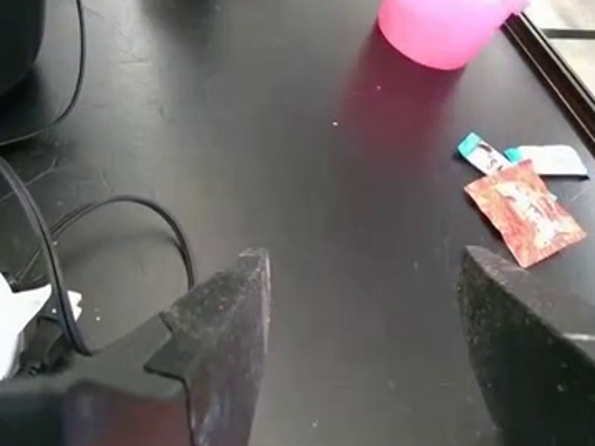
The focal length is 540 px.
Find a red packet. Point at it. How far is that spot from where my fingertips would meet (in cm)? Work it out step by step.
Where the fingertips would meet: pixel (369, 273), depth: about 10.9 cm
Red packet: pixel (537, 226), depth: about 45.1 cm
Forward = object depth - fingertip depth = 45.1 - 10.9 = 34.2 cm
Right of the fingertips: about 17.5 cm
Down from the fingertips: about 1.8 cm
Straight-line distance = sqrt(forward^2 + right^2 + down^2) = sqrt(34.2^2 + 17.5^2 + 1.8^2) = 38.5 cm
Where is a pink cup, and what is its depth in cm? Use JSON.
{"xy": [448, 4], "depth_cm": 50.1}
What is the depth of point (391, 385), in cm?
33.7
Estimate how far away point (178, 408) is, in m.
0.055
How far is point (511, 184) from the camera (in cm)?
46.9
